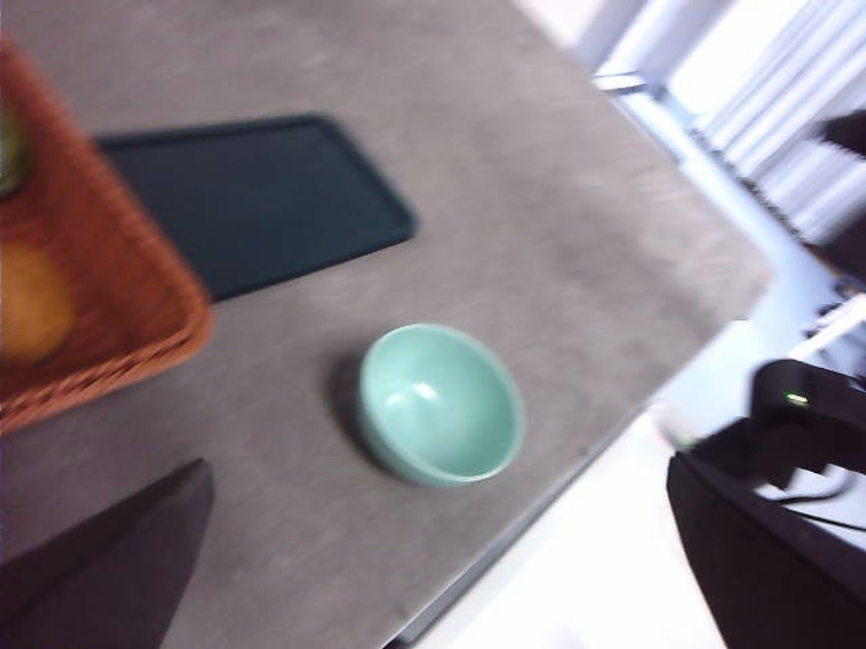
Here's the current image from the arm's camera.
> Distance, please: fingertips to the brownish-orange fruit. (in m)
approximately 0.293m
> How far ahead along the tool axis is the basket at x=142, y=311 from the TCP, in m?
approximately 0.247m
> can u tell if the basket is left or right of gripper
left
